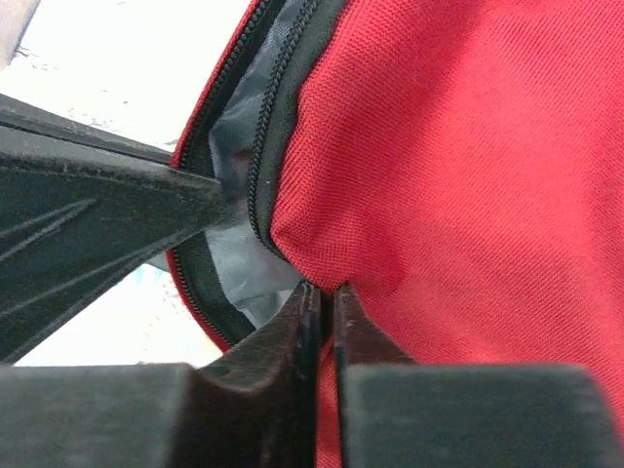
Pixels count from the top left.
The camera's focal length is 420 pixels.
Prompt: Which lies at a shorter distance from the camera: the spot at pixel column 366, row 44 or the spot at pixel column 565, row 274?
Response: the spot at pixel column 366, row 44

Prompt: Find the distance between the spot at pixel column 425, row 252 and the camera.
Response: 15.3 centimeters

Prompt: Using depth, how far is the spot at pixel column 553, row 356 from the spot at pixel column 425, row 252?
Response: 6.3 centimeters

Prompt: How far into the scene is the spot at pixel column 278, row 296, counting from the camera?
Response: 15.8 centimeters

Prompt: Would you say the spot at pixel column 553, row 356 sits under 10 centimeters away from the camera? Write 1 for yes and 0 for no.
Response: 0

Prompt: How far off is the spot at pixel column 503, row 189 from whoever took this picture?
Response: 14.2 centimeters

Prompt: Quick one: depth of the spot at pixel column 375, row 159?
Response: 14.0 centimeters

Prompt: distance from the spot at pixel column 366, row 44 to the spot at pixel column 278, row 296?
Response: 9.1 centimeters

